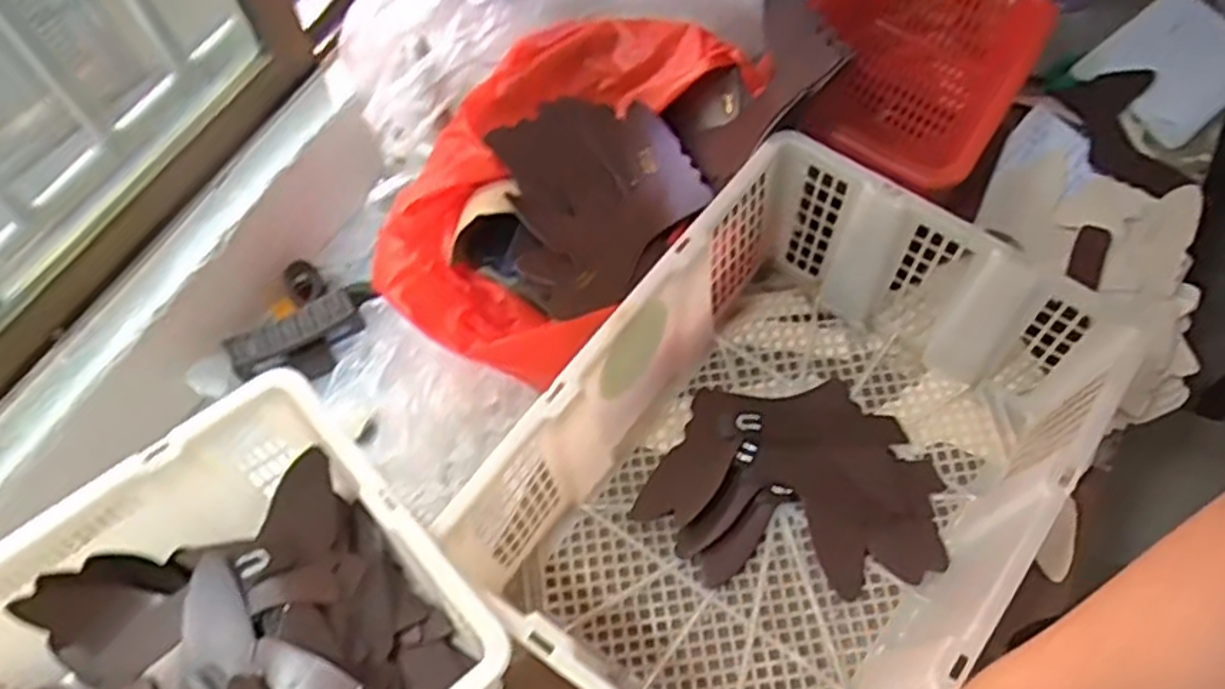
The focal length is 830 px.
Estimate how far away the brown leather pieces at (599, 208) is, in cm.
78.7
